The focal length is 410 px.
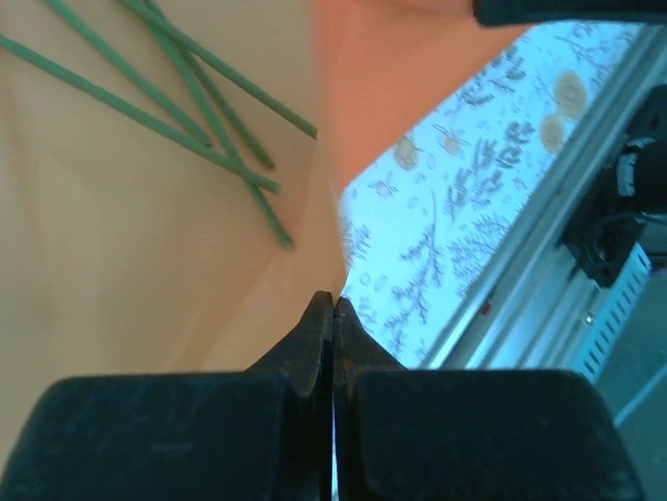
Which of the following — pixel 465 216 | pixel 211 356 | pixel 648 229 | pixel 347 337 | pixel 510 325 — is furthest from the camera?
pixel 648 229

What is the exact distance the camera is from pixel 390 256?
254 millimetres

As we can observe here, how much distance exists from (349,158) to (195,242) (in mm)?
100

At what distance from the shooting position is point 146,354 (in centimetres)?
19.5

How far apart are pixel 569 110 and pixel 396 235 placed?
0.652 ft

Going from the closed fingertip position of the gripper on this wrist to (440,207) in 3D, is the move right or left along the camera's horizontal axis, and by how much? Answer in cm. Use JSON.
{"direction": "right", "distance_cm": 7.2}

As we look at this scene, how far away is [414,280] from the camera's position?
26.2 cm

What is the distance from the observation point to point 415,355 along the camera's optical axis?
0.864ft

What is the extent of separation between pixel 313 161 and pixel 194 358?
123 mm

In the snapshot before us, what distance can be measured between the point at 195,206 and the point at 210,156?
1.03 inches

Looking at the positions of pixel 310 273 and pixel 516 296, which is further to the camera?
pixel 516 296

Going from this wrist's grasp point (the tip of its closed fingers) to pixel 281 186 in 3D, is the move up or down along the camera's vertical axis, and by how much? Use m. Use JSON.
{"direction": "up", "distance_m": 0.054}

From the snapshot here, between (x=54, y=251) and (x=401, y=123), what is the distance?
0.657 ft

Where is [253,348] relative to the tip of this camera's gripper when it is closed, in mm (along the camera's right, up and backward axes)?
(-42, -33, -68)

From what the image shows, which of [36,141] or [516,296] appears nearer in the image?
[36,141]

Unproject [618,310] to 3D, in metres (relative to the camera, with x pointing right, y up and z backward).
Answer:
(0.255, -0.052, -0.356)

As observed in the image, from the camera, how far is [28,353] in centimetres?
17.4

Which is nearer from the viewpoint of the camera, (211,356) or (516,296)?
(211,356)

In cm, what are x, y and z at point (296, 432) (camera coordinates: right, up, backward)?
(-0.4, -2.0, -4.4)

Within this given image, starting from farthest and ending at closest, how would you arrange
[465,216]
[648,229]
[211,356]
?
[648,229], [465,216], [211,356]

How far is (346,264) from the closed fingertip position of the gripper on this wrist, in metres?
0.09

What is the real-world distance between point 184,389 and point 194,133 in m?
0.19

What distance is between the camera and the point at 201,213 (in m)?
0.20

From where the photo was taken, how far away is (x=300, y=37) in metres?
0.23

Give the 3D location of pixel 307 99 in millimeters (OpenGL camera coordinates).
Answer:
(-12, 85, -230)

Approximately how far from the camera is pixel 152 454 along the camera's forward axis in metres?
0.03

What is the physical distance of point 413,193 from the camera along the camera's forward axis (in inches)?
10.30
